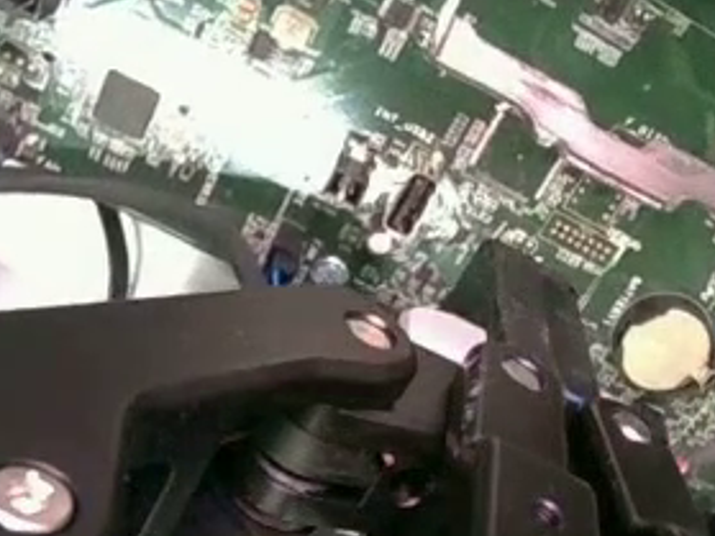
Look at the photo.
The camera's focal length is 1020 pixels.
By my estimate, the point at (313,452) is 10.8 centimeters from the camera.
The distance from the camera to the point at (65,283) is 24.6 centimeters.
From where the picture was taken, the point at (383,129) is about 21.0 centimeters away.
The point at (490,50) appears at a camera distance of 20.0 centimeters.
The camera sees the point at (401,211) at a depth of 20.0 centimeters.
Measured from the camera, the point at (185,226) is 21.0 centimeters away.
The range from the camera to the point at (557,98) is 20.2 centimeters.
